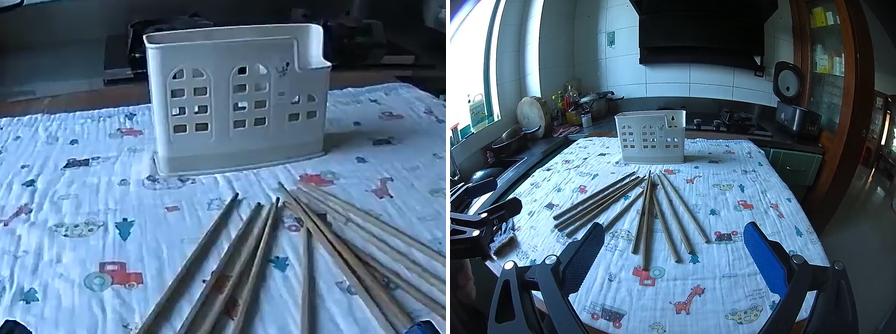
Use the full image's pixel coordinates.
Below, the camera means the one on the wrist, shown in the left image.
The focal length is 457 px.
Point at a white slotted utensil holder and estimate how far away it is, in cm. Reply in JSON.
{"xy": [240, 97], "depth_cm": 45.3}
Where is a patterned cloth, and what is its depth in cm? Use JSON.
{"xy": [37, 252], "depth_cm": 37.2}
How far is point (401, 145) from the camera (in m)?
0.546
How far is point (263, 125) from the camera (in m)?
0.476
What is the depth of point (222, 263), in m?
0.350
